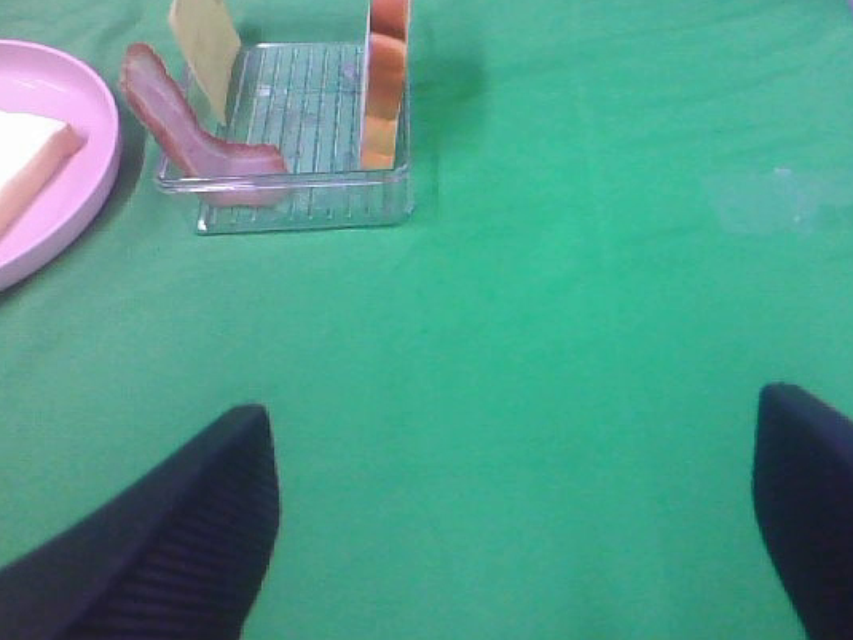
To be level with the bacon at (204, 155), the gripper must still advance 338 mm.
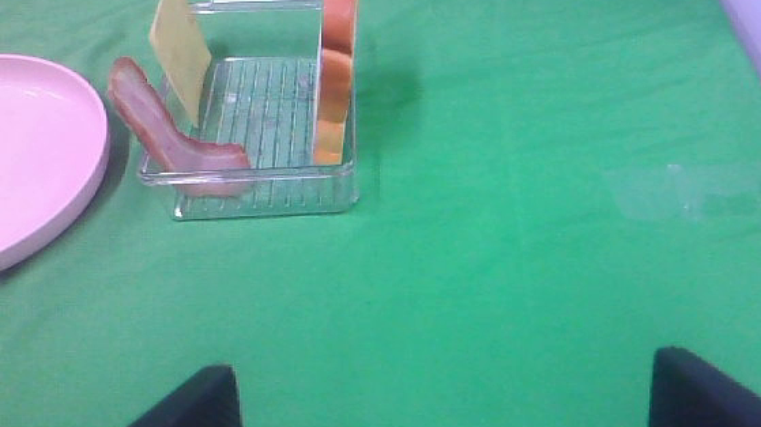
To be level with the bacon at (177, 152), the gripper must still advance 336 mm.
